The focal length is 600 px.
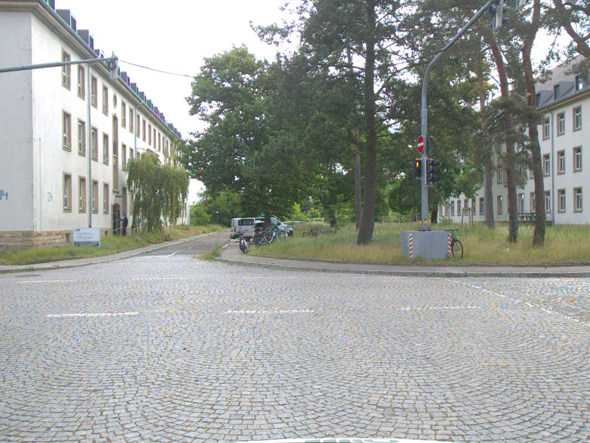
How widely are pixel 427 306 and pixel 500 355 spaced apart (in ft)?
12.3

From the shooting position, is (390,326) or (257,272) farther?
(257,272)

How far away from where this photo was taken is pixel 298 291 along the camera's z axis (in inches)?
501

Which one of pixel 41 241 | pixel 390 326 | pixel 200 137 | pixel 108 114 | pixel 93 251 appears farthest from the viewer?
pixel 108 114

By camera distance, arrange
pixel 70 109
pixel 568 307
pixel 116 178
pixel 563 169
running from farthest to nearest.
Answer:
1. pixel 563 169
2. pixel 116 178
3. pixel 70 109
4. pixel 568 307

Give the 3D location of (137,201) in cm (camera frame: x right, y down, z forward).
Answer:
(-1301, -158, 4979)

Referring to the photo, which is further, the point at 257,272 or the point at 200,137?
the point at 200,137

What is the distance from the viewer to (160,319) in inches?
371

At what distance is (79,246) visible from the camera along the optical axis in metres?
30.7

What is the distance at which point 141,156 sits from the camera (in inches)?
2020

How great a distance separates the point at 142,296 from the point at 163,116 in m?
65.9

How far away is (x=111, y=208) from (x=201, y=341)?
4066 cm

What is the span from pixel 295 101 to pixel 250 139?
1605cm

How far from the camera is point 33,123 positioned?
30.6 meters

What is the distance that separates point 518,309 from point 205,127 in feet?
120

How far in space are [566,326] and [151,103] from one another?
209ft

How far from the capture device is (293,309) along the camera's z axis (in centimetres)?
1044

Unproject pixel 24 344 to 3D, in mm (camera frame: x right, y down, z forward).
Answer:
(-3472, 1500, 7809)

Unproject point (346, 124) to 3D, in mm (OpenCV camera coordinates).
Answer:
(2046, -3639, 23521)

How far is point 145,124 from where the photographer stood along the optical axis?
60070mm

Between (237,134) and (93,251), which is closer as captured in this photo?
(93,251)

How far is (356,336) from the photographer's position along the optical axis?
7.99 meters

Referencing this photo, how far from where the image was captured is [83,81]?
129 feet
